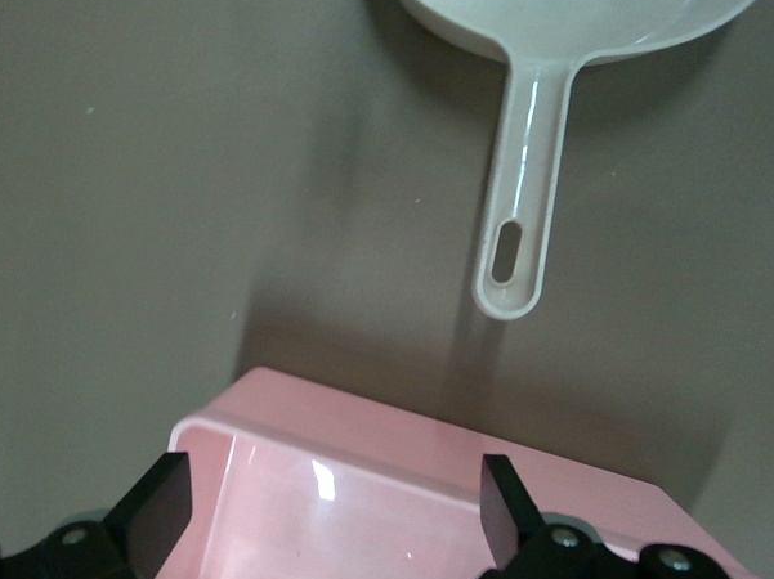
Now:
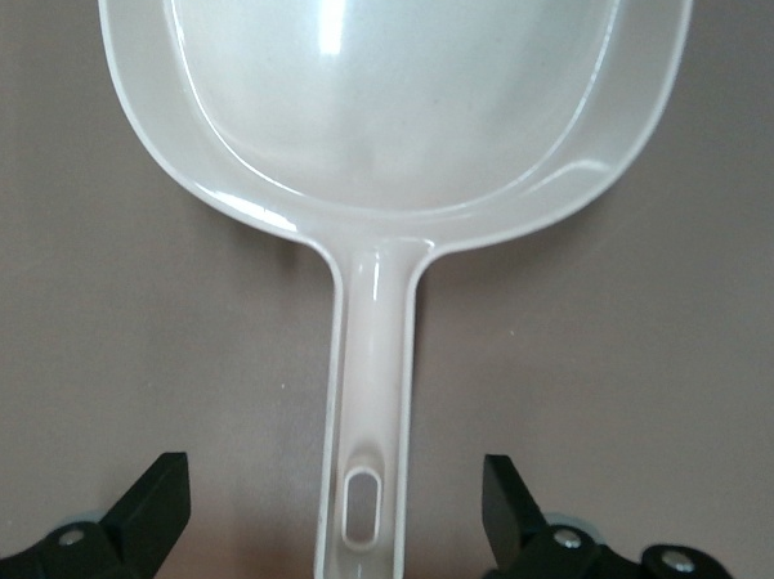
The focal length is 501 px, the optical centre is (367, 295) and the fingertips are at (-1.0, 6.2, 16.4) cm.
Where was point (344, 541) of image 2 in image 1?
[491, 278]
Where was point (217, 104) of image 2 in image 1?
out of view
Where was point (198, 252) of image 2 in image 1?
[362, 73]
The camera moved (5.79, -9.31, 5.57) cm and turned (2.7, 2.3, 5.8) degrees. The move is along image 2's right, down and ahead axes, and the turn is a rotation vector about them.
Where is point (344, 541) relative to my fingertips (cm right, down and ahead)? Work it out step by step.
In image 1: (491, 278)
Lens distortion: small
Without the rotation = (491, 278) rotated by (-2.7, -2.3, -5.8) degrees = (469, 290)
Shift in y = 290 - 541 = -251 px
Pixels from centre = 290 - 295 = -5 px
Depth = (focal length * move down - pixels from centre * move ahead) / shift = (501 * (-9.31) - (-5) * 5.57) / (-251) = (-4664.31 - (-27.85)) / (-251) = -4636.46 / (-251) = 18.5 cm
Right of the camera = (x - centre x) * depth / focal length = (344 - 367) * 18.5 / 501 = -0.8 cm
Down from the camera = (y - centre y) * depth / focal length = (541 - 295) * 18.5 / 501 = 9.1 cm
Offset = (right, down, depth) - fingertips = (-0.8, 9.1, 18.5) - (-1.0, 6.2, 16.4) = (0.2, 2.9, 2.1) cm
Would the fingertips close on that exact spot? no
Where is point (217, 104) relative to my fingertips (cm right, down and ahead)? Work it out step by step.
In image 1: out of view, so can't triangulate
Depth by eye ≈ 23.0 cm
Right of the camera = (x - centre x) * depth / focal length = (217 - 367) * 23.0 / 501 = -6.9 cm
Down from the camera = (y - centre y) * depth / focal length = (104 - 295) * 23.0 / 501 = -8.8 cm
Offset = (right, down, depth) - fingertips = (-6.9, -8.8, 23.0) - (-1.0, 6.2, 16.4) = (-5.9, -15.0, 6.6) cm
Would the fingertips close on that exact spot? no
